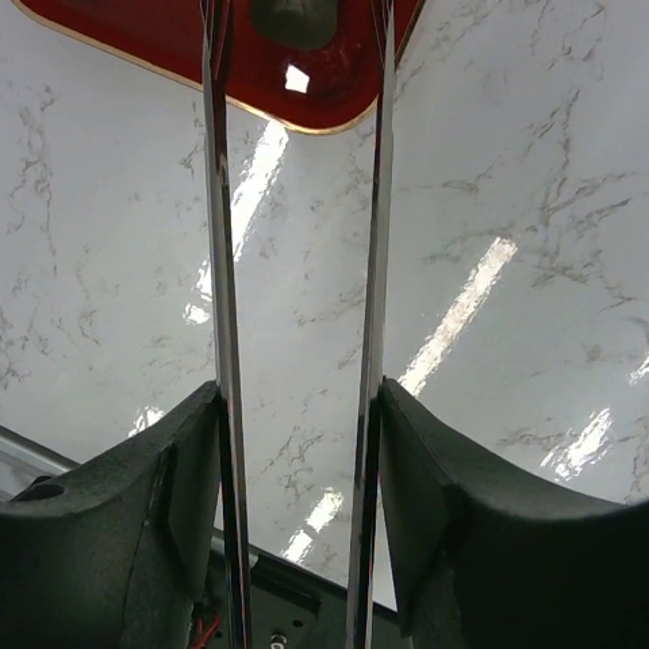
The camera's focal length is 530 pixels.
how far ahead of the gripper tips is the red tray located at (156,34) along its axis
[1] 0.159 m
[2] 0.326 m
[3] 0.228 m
[1] 0.159 m
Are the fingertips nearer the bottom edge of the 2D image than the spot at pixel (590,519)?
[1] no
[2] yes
[1] no
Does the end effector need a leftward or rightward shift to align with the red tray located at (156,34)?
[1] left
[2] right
[1] left
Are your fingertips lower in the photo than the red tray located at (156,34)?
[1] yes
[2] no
[1] yes
